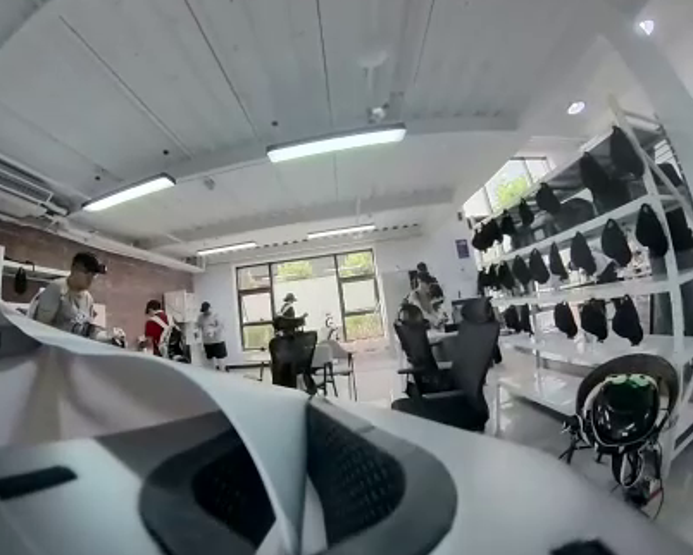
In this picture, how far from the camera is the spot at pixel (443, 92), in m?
1.967 m
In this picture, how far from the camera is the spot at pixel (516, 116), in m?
2.261 m
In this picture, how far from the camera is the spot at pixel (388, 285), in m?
5.214 m
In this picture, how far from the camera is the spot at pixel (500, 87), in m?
1.906 m
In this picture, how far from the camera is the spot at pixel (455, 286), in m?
5.503 m
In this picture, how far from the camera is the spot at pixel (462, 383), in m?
1.595 m
